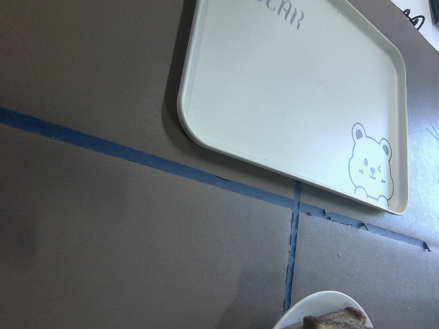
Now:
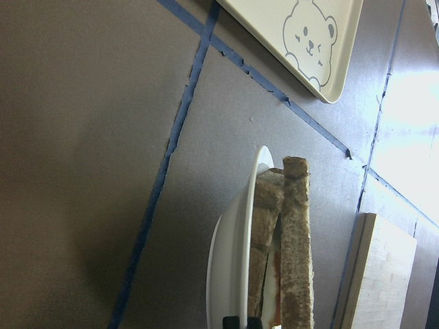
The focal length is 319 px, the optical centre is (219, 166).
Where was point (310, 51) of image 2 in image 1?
[373, 175]
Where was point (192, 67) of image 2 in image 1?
[291, 235]
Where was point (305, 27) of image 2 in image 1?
[365, 159]
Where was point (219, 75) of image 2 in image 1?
[310, 231]
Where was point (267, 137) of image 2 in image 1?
[354, 263]
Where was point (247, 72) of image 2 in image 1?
[329, 218]
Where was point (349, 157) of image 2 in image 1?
[427, 249]
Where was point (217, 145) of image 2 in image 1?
[318, 288]
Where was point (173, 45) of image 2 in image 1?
[276, 226]
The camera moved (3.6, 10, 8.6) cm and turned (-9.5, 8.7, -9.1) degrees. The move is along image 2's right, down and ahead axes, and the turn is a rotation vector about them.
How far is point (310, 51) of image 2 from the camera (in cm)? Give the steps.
In image 1: (373, 175)
Lens distortion: small
Corrected for the turn = (373, 175) rotated by (9.5, -8.7, 9.1) degrees = (318, 142)
Shift in y = 142 - 51 = 91 px
Pixels from centre = 142 - 166 = -24 px
Depth = (focal length * move down - pixels from centre * move ahead) / shift = (319 * 10 - (-24) * 8.6) / 91 = (3190 - (-206.4)) / 91 = 3396.4 / 91 = 37.3 cm
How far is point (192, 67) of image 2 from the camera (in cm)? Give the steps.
In image 1: (291, 235)
Lens distortion: small
Corrected for the turn = (291, 235) rotated by (9.5, -8.7, 9.1) degrees = (233, 187)
Shift in y = 187 - 67 = 120 px
Pixels from centre = 187 - 166 = 21 px
Depth = (focal length * move down - pixels from centre * move ahead) / shift = (319 * 10 - 21 * 8.6) / 120 = (3190 - 180.6) / 120 = 3009.4 / 120 = 25.1 cm
